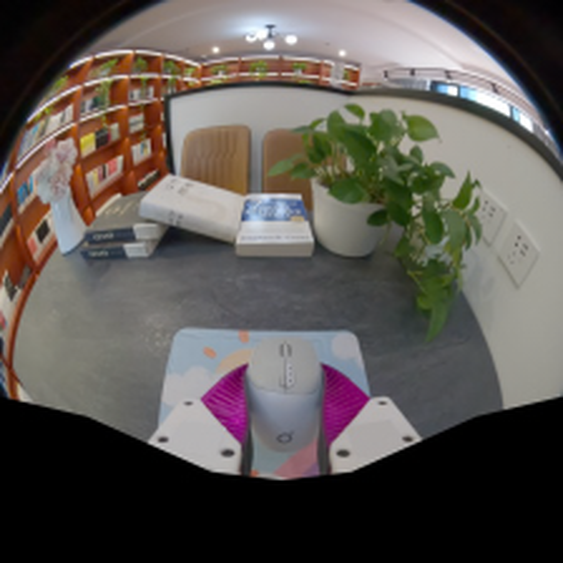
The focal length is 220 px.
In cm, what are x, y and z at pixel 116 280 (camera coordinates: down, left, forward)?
(-0.1, 32.4, 34.1)

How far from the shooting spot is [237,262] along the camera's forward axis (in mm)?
387

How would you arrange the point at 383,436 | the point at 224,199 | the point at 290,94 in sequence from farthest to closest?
the point at 290,94 > the point at 224,199 > the point at 383,436

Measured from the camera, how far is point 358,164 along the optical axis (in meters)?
0.220

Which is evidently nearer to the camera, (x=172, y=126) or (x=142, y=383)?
(x=142, y=383)

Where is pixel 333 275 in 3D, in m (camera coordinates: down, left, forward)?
(-0.010, -0.089, 0.378)

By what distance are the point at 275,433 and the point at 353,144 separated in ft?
0.884

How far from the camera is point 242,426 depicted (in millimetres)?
80

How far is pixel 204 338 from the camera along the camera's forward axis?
278 millimetres

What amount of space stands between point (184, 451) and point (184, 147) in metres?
1.352

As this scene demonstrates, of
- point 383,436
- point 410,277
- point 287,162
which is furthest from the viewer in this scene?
point 410,277

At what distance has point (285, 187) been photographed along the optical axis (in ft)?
2.981

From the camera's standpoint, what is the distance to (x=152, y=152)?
2324mm

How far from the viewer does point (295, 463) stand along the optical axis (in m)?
0.173

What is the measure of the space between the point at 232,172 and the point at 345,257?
99.5 centimetres

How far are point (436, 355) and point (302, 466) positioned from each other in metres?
0.253

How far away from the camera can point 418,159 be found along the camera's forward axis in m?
0.240

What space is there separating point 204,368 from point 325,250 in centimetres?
30.6

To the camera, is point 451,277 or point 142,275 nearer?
point 451,277

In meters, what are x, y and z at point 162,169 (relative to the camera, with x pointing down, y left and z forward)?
(-1.642, 1.774, 2.582)

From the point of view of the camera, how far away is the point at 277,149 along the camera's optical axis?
2.731 ft

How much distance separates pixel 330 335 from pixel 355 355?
45mm

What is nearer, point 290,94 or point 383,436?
point 383,436
